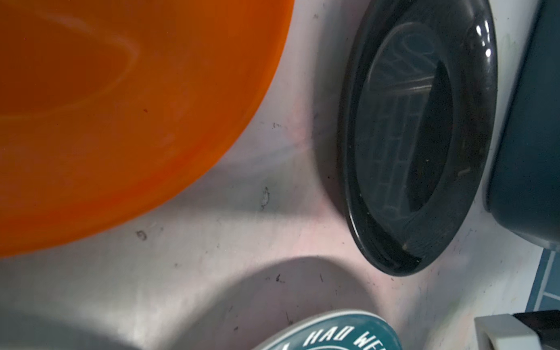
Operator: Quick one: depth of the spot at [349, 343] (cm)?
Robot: Estimated at 13.1 cm.
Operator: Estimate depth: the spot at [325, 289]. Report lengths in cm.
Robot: Its depth is about 13.9 cm.
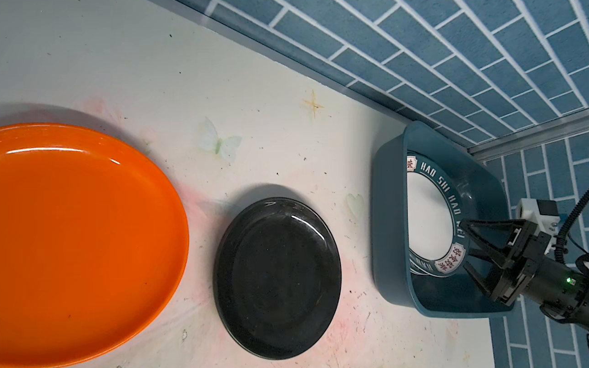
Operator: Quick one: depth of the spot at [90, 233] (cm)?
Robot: Estimated at 24.4 cm.
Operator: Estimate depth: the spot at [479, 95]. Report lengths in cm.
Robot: Its depth is about 48.8 cm.
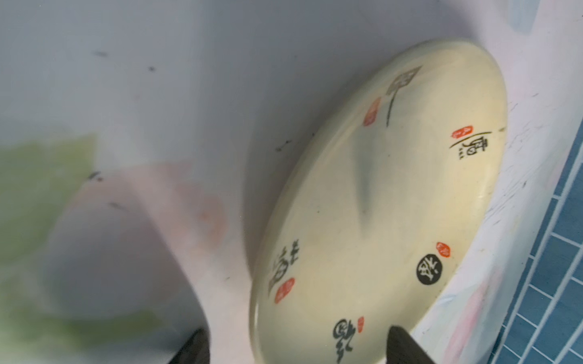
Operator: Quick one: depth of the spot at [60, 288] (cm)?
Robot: Estimated at 6.6 cm.
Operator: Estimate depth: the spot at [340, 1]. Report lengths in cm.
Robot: Its depth is about 8.0 cm.
